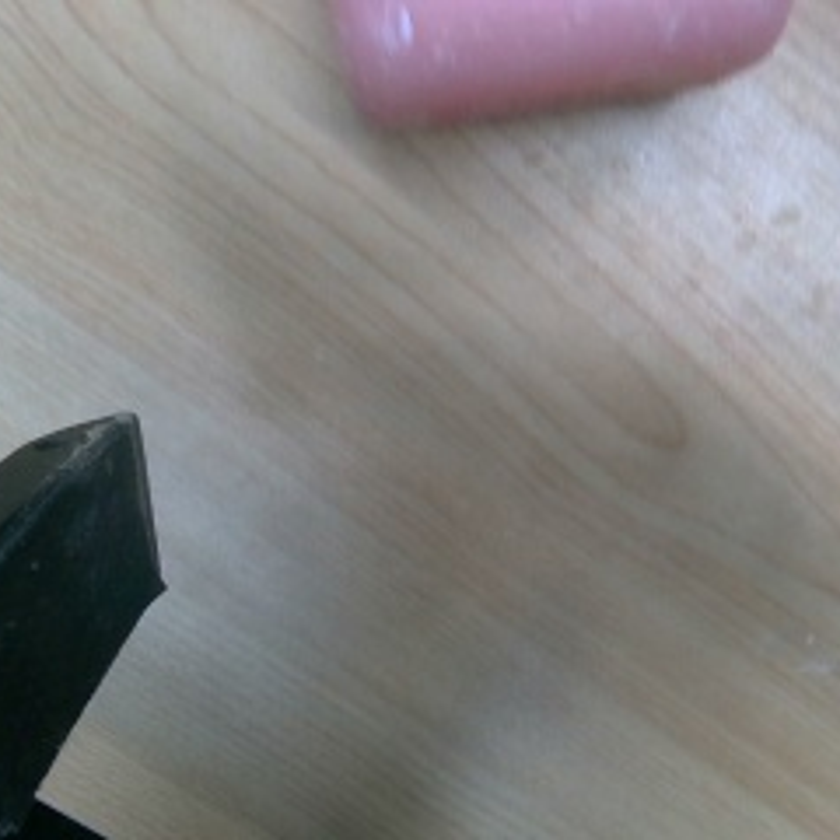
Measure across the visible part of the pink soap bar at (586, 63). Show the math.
True span ≈ 4.6 cm
Opposite edges: (348, 63), (747, 63)
Apparent span = 747 − 348 = 399 px
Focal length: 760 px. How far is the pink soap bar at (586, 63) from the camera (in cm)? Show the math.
Distance from the camera = focal length × true span ÷ apparent span = 760 × 4.6 ÷ 399 = 8.8 cm
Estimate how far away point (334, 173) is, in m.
0.110
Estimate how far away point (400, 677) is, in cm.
13.2
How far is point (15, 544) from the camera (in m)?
0.064
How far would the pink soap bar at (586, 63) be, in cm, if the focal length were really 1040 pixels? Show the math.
Distance from the camera = focal length × true span ÷ apparent span = 1040 × 4.6 ÷ 399 = 12.0 cm
